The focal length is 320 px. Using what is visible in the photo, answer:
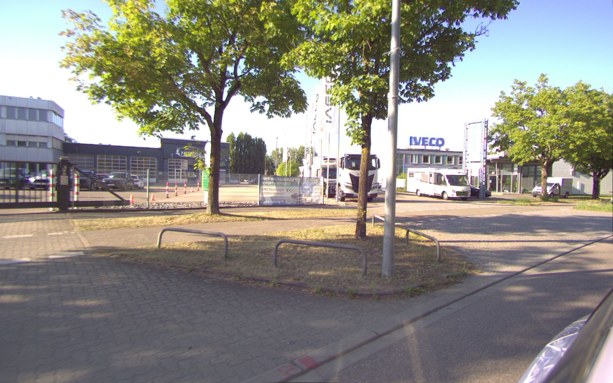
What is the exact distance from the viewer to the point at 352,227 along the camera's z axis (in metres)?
9.05

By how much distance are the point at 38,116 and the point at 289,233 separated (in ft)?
175

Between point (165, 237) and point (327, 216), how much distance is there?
21.8ft

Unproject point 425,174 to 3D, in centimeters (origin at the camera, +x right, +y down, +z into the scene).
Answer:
(1203, -122, 3091)

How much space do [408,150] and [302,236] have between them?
4062 centimetres

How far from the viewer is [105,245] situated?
6.27 metres

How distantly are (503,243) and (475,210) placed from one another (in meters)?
9.55

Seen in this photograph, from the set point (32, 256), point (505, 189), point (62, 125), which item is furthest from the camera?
point (62, 125)

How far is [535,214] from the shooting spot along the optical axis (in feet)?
52.8

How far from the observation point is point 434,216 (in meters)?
13.4

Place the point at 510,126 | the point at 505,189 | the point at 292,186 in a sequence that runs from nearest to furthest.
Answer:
the point at 292,186 < the point at 510,126 < the point at 505,189

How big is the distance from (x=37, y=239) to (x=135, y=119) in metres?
5.00

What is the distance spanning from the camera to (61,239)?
6.72 m

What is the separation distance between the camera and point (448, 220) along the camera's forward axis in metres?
12.6

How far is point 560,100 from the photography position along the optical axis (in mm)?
27602

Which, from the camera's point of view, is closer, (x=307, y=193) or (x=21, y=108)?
(x=307, y=193)

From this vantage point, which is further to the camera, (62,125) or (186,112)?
(62,125)

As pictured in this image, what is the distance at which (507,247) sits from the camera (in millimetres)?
7754

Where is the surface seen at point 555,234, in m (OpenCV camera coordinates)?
(8.07, 1.42, 10.11)

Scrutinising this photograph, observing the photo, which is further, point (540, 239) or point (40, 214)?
point (40, 214)

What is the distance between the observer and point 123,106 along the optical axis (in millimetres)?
9122

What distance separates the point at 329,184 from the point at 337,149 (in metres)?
5.53

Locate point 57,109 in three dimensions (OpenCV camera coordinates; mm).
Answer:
(-37063, -11333, 47975)
